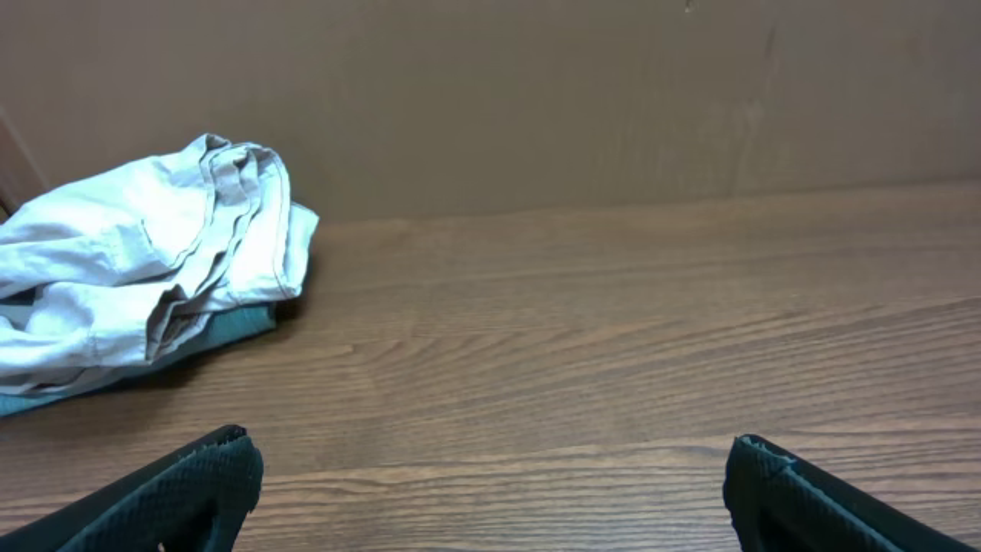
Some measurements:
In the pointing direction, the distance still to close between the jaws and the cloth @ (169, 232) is 30.7 cm.
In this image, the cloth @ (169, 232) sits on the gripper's left.
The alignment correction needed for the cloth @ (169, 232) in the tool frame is 26.4 cm left and 7.2 cm down.
